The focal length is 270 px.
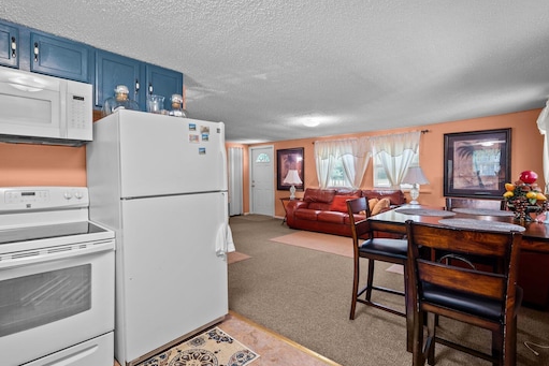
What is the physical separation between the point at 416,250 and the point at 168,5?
192 cm

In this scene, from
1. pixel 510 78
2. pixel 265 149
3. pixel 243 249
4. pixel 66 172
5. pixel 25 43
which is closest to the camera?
pixel 25 43

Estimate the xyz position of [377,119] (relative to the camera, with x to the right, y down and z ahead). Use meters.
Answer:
(1.77, -1.12, 4.93)

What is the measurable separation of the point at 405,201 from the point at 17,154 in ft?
19.5

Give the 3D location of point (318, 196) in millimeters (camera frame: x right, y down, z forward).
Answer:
(992, 317, 6553)

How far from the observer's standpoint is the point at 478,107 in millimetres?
4227

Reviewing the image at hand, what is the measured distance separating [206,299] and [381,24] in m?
2.31

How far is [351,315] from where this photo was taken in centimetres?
239

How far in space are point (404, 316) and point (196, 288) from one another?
1.63m

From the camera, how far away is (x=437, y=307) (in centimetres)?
148

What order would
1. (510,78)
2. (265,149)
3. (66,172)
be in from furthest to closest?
1. (265,149)
2. (510,78)
3. (66,172)

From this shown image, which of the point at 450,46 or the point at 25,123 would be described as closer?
the point at 25,123

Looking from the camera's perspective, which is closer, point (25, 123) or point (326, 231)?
point (25, 123)

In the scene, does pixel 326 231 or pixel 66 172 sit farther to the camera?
pixel 326 231

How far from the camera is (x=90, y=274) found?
5.15ft

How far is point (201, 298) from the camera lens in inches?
81.0

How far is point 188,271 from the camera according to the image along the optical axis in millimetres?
1953

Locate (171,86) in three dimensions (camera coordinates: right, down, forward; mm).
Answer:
(-977, -909, 2442)

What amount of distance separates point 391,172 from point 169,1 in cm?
546

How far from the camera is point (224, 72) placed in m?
2.55

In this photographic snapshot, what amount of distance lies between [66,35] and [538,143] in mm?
6045

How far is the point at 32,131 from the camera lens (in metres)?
1.56

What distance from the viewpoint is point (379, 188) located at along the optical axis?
617 centimetres
